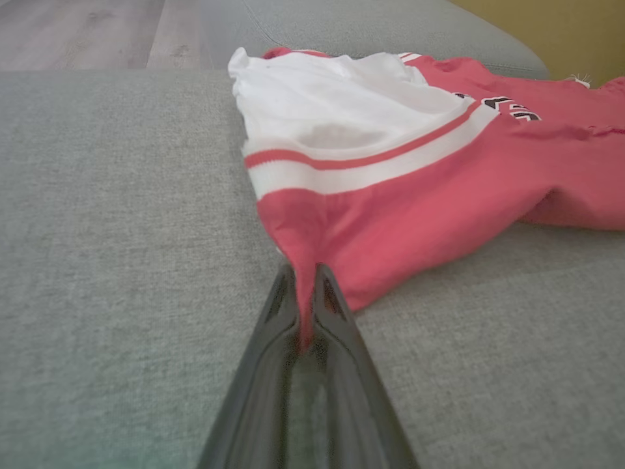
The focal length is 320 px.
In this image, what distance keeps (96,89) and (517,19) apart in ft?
2.81

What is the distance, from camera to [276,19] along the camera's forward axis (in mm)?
473

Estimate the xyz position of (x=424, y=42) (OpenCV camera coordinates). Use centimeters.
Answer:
(16.7, -28.7, 48.6)

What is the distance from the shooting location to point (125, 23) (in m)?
1.36

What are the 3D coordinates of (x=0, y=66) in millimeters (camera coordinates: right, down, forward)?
(-982, -535, 945)

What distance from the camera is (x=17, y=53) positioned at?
1034 mm

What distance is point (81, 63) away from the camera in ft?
3.38

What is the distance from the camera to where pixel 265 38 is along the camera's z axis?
1.504ft

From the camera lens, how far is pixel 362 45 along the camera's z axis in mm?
450

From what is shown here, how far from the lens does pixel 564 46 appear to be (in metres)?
0.61

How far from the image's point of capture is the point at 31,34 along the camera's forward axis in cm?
116.0

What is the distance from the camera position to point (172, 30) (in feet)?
4.50

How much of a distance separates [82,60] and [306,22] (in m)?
1.01

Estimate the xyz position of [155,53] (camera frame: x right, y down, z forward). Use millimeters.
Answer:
(-578, -669, 1167)
